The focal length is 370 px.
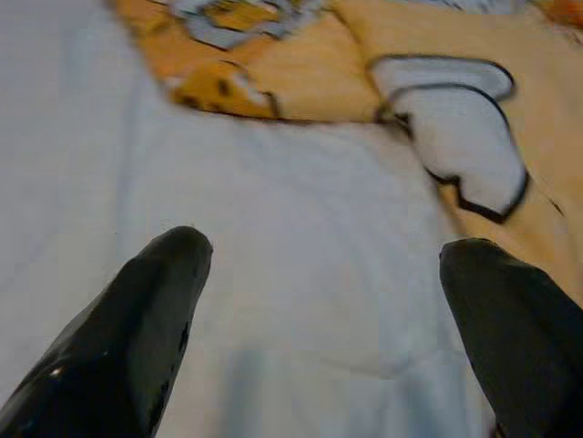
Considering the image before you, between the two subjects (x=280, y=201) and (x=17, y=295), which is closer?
(x=17, y=295)

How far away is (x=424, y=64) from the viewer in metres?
0.336

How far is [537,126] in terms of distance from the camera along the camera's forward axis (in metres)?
0.307

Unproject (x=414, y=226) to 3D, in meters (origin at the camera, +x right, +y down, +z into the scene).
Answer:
(0.086, 0.004, 0.262)

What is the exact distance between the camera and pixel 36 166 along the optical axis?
0.288 m

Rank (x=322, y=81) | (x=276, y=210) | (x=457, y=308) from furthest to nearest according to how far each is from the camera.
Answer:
(x=322, y=81)
(x=276, y=210)
(x=457, y=308)

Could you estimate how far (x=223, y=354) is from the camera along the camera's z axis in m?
0.202

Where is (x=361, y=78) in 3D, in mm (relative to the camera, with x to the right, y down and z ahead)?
(63, -135, 346)

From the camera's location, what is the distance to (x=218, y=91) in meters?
0.333

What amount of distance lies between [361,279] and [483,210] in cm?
10.3

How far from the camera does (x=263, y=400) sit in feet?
0.638

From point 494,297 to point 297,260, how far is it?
0.558 ft

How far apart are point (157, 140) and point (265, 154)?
9.7 centimetres

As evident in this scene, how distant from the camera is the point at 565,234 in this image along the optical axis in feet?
0.871

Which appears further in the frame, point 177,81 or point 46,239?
point 177,81

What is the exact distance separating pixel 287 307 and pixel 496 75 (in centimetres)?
28.9

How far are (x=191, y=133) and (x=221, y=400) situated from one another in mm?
224

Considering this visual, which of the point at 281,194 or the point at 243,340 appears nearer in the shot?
the point at 243,340

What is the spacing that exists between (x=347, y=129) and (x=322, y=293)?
162mm

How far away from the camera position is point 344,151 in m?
0.309

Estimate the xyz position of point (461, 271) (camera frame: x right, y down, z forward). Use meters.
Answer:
(0.042, 0.013, 0.092)

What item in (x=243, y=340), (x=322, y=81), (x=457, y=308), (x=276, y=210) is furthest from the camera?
(x=322, y=81)

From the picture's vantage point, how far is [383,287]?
0.240 metres
